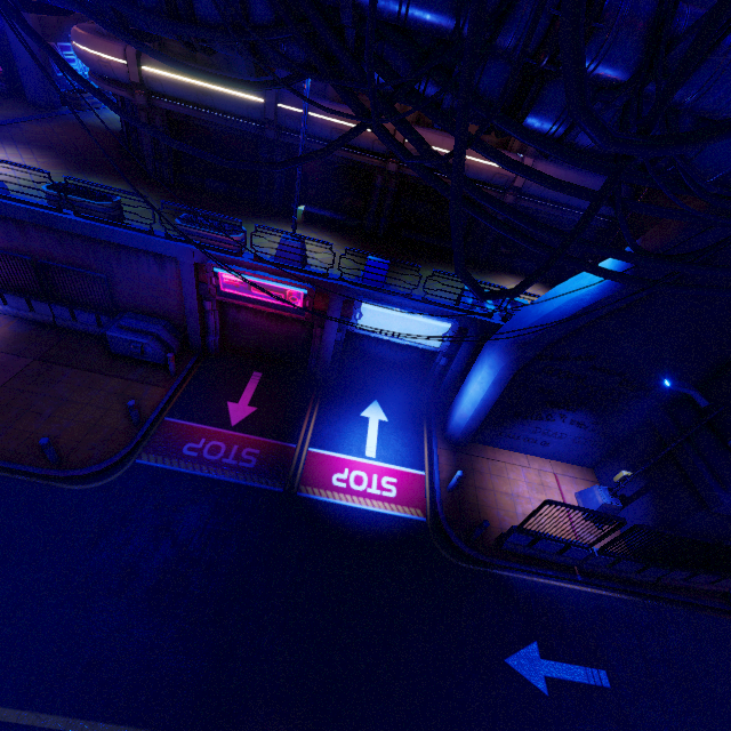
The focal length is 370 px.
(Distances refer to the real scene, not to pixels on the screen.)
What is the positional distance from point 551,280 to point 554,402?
794 cm

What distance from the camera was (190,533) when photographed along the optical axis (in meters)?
10.2

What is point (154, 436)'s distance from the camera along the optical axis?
12203 mm

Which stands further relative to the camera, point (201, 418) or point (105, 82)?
point (105, 82)

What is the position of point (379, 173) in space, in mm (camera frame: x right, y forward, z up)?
(613, 15695, 8265)

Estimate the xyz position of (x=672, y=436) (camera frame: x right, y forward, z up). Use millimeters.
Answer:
(9885, 11781, -2301)

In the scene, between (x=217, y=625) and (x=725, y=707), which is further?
(x=725, y=707)

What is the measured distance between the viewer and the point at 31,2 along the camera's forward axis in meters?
5.54

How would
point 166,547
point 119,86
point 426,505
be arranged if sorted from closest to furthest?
point 166,547, point 426,505, point 119,86

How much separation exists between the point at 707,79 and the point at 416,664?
12.2 m

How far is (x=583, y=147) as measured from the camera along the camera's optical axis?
596cm

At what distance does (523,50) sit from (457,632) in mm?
12053

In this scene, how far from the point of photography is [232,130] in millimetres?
15500

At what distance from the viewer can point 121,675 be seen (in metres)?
7.90

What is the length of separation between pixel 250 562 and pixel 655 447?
1365cm

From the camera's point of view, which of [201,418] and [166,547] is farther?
[201,418]

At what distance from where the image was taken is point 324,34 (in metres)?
4.73

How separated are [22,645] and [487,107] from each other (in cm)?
1364

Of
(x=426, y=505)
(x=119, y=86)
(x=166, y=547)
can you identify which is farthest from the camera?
(x=119, y=86)

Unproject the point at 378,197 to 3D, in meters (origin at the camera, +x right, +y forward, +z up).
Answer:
(0.59, 16.38, 7.55)

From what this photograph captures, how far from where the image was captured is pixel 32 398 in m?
12.1

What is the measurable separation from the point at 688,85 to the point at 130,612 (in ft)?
45.5

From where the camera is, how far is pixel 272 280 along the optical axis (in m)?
12.4
